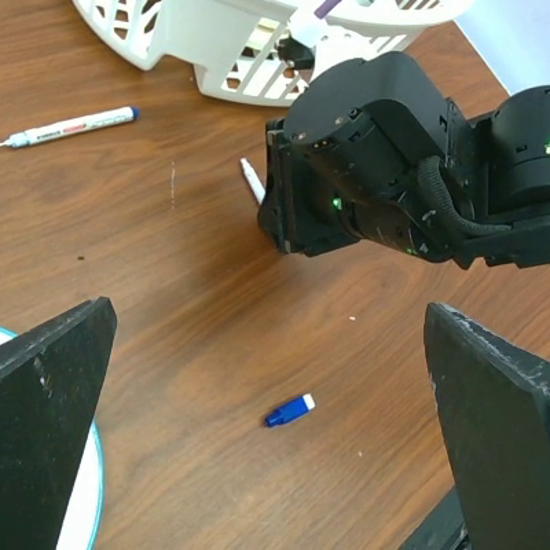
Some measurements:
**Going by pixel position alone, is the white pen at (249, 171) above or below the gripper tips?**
Above

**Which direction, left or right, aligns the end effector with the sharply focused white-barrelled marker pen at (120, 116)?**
Left

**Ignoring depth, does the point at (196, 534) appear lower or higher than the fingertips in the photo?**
Lower

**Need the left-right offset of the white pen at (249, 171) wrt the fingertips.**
Left 3.2 centimetres

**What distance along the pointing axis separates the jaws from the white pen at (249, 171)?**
28.3 centimetres

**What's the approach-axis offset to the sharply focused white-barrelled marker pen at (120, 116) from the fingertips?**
28.8 centimetres

